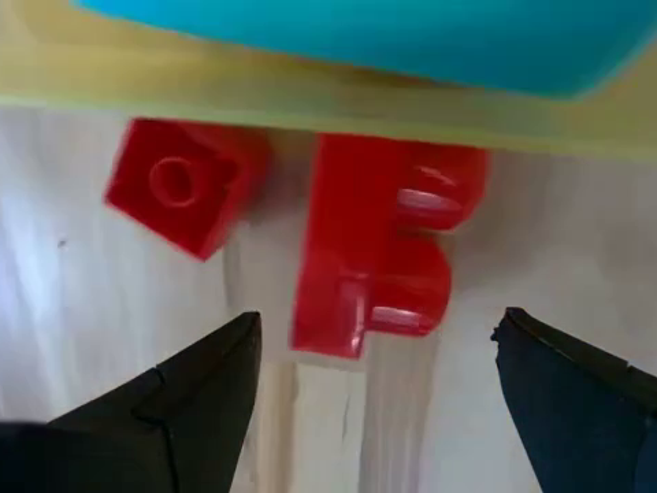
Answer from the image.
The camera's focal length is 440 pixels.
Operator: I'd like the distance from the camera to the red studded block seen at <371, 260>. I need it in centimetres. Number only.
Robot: 10.0
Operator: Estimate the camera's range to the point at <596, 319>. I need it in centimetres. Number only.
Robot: 12.7
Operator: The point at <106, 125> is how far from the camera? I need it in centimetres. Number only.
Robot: 13.5
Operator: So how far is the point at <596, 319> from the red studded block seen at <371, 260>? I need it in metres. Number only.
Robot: 0.075
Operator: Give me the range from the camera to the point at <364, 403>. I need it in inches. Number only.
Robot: 6.1
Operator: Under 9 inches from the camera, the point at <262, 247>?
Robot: Yes.
